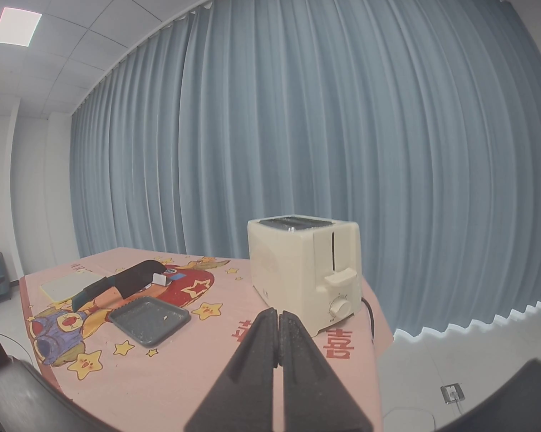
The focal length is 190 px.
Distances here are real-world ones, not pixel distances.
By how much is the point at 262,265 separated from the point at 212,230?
0.986 metres

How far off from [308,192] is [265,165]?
29.6 centimetres

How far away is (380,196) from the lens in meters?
0.897

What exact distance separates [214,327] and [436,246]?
1146mm

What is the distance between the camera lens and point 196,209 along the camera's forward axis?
4.207 feet

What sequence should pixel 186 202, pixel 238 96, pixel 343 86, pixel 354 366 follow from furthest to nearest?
pixel 186 202 → pixel 238 96 → pixel 343 86 → pixel 354 366

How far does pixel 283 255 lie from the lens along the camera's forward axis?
264mm

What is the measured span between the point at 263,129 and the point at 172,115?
78.4 centimetres

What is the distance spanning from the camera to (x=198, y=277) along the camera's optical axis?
1.591ft

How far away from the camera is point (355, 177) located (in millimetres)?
925

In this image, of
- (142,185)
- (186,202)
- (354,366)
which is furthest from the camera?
(142,185)

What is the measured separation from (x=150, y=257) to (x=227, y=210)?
591 mm

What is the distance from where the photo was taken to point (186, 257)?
0.678 meters

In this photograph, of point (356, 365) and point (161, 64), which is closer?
point (356, 365)

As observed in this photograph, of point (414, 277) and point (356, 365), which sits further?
point (414, 277)

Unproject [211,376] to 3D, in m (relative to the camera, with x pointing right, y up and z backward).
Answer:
(-0.077, -0.200, -0.182)

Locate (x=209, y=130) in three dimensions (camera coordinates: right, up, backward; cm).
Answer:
(-41.9, 58.3, -116.9)

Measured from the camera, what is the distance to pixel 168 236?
4.596 ft

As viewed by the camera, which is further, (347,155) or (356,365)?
(347,155)

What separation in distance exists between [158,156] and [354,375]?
1671 millimetres

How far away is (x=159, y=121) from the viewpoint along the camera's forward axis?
129.2 centimetres

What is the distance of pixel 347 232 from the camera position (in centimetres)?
26.5

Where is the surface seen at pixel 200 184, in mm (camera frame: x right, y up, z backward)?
(-496, 222, -1260)
